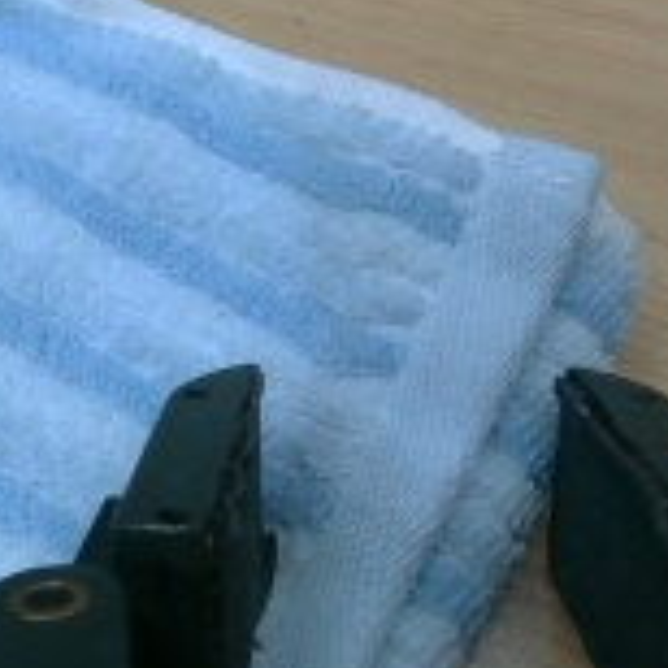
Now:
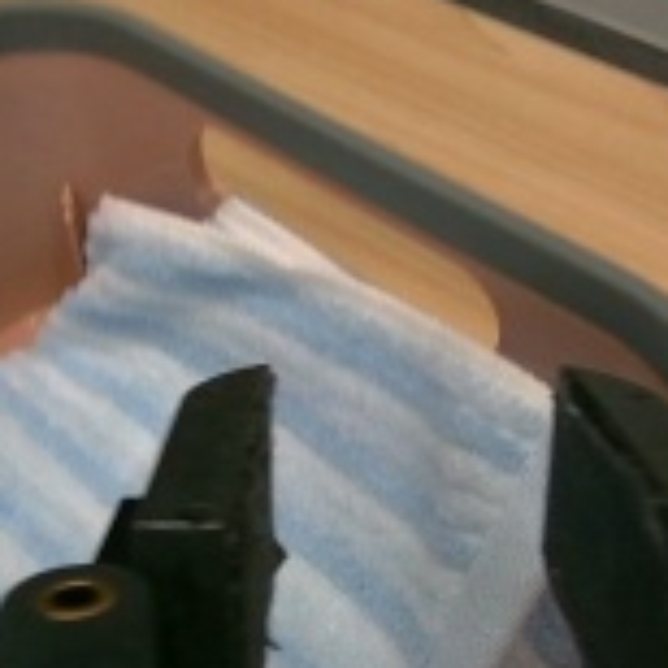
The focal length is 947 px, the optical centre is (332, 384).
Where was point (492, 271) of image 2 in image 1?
out of view
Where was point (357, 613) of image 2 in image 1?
out of view
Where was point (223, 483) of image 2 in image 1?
on the gripper
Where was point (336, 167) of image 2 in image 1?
out of view
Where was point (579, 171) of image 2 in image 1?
out of view
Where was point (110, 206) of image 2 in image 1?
out of view
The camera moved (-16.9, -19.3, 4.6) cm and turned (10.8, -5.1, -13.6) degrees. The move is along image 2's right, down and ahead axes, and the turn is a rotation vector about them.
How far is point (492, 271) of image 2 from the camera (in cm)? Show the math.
Same point in image 1: out of view, so can't triangulate
Depth by eye ≈ 16.5 cm
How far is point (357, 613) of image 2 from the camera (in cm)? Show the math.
Same point in image 1: out of view, so can't triangulate
Depth by eye ≈ 16.8 cm
